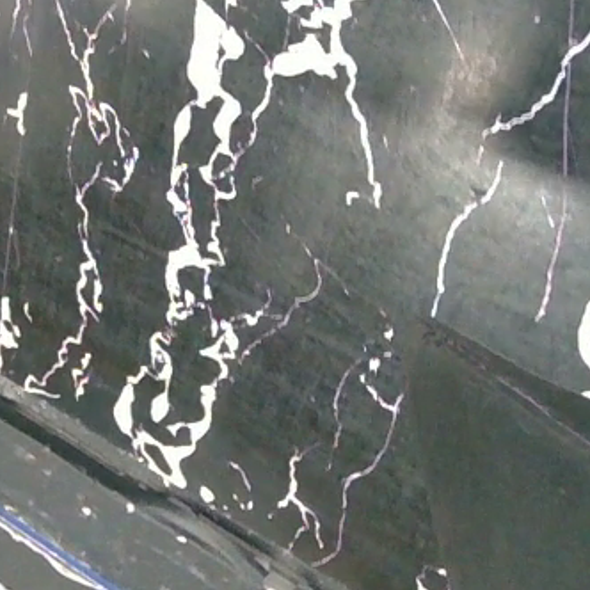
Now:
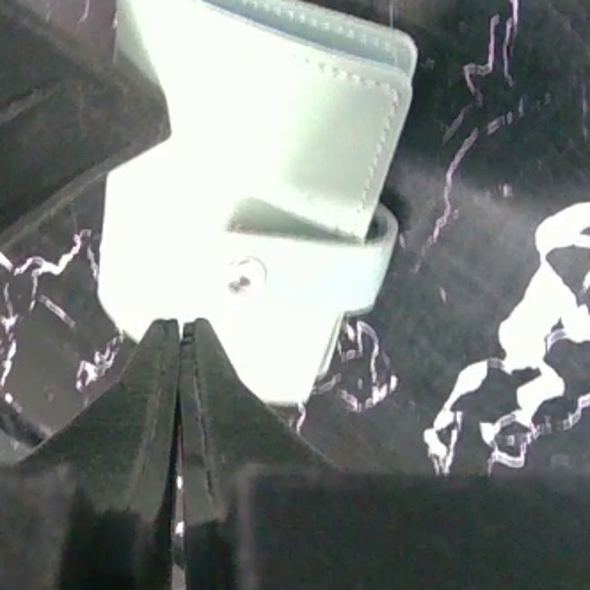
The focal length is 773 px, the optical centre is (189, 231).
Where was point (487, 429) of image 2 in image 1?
[205, 171]
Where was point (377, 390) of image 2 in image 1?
[127, 165]
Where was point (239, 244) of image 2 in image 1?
moved
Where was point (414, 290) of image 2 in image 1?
[128, 58]
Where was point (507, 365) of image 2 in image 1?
[201, 102]
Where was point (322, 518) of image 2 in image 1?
on the gripper
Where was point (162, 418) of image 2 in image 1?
on the gripper
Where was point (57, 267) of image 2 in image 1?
out of view
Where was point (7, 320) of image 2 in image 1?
out of view
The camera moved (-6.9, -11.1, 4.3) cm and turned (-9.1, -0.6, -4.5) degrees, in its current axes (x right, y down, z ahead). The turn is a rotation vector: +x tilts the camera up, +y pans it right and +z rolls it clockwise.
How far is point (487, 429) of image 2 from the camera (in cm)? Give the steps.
In image 1: (205, 171)
Lens distortion: small
With the camera's turn undone = (205, 171) rotated by (9.1, 0.6, 4.5) degrees = (223, 47)
Parallax in y = 47 - 429 = -382 px
Pixels from centre = 47 - 231 = -184 px
Depth = (focal length * move down - pixels from centre * move ahead) / parallax = (773 * (-11.1) - (-184) * 4.3) / (-382) = (-8580.3 - (-791.2)) / (-382) = -7789.1 / (-382) = 20.4 cm
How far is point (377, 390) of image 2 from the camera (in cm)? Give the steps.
In image 1: (127, 165)
Lens distortion: small
With the camera's turn undone = (127, 165) rotated by (9.1, 0.6, 4.5) degrees = (144, 34)
Parallax in y = 34 - 390 = -356 px
Pixels from centre = 34 - 231 = -197 px
Depth = (focal length * move down - pixels from centre * move ahead) / parallax = (773 * (-11.1) - (-197) * 4.3) / (-356) = (-8580.3 - (-847.1)) / (-356) = -7733.2 / (-356) = 21.7 cm
